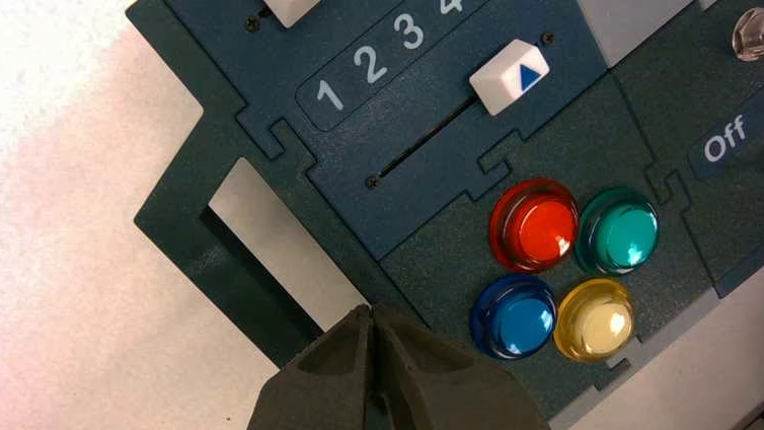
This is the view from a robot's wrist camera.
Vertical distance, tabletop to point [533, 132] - 86mm.
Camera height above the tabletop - 220mm.
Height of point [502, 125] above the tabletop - 86mm.
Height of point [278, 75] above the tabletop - 87mm.
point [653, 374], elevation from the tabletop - 0mm.
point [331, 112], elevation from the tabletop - 87mm.
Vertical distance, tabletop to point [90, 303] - 0mm.
